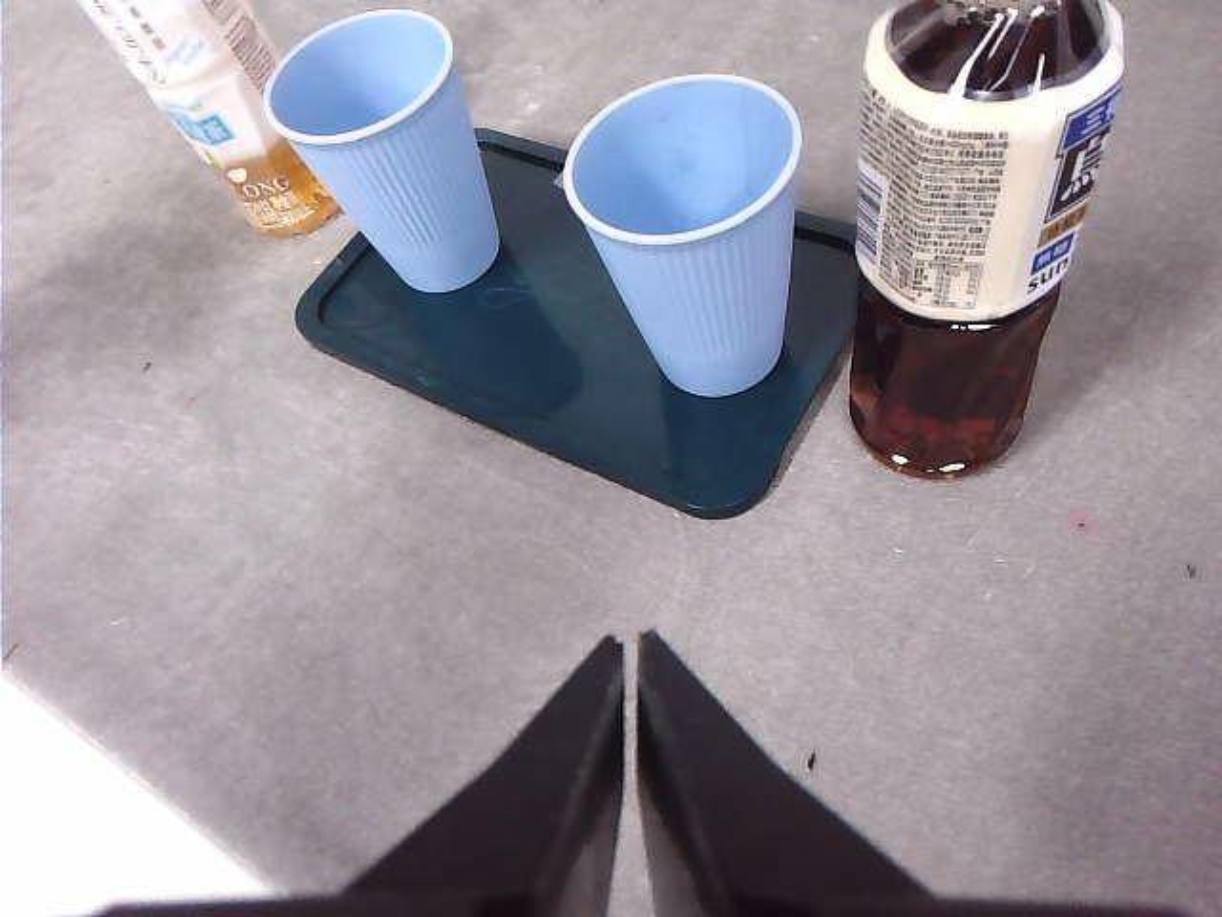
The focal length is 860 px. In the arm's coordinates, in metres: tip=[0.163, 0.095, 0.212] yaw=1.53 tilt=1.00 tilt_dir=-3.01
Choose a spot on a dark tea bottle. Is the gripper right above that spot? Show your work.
Dark tea bottle: pixel (974, 230)
Where the gripper would land: (769, 881)
Error right in the image ~ 0.079 m
Error up in the image ~ 0.133 m
Image right, in the arm's axes = (cos(yaw), sin(yaw)) = (cos(1.53), sin(1.53)) = (0.041, 0.999)
Image up, in the arm's axes = (-sin(yaw), cos(yaw)) = (-0.999, 0.041)
Move = error right * image right + error up * image up = 0.079 * (0.041, 0.999) + 0.133 * (-0.999, 0.041) = (-0.130, 0.084) m
Goal = tip + move = (0.163, 0.095) + (-0.130, 0.084) = (0.033, 0.179) m
Length of the move = sqrt((-0.130)**2 + 0.084**2) = 0.155 m
Lined up (within 0.02 m)? 0.155 >= 0.02, so no
